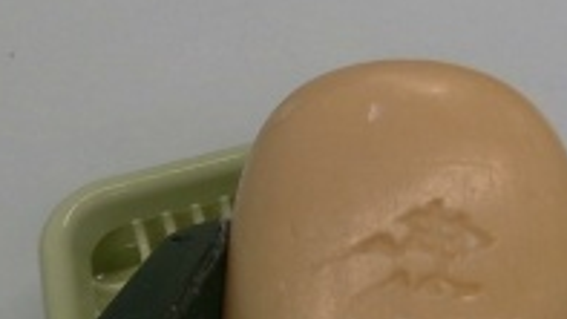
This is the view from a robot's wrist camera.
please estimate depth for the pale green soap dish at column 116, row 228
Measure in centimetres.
Looks like 18.1 centimetres.
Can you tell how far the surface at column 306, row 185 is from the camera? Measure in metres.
Roughly 0.085 metres.
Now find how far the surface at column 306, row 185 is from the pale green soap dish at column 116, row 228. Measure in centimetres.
Somewhere around 10.9 centimetres.
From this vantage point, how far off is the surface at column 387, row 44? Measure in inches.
The depth is 10.2 inches.
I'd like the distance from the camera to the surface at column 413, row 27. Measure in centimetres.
26.5 centimetres from the camera.
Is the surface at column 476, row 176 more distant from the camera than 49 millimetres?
yes
